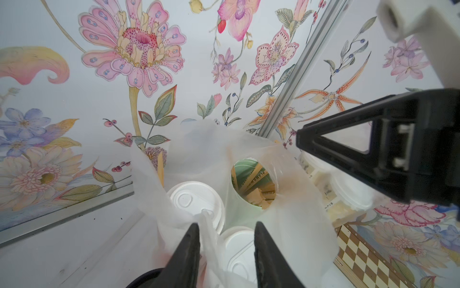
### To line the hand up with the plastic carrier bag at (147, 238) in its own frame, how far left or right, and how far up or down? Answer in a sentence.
The sideways and vertical offset from the gripper's axis to the plastic carrier bag at (147, 238) is 0.161 meters left and 0.223 meters down.

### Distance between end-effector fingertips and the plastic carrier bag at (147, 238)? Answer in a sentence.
The separation between the fingertips and the plastic carrier bag measures 0.310 meters.

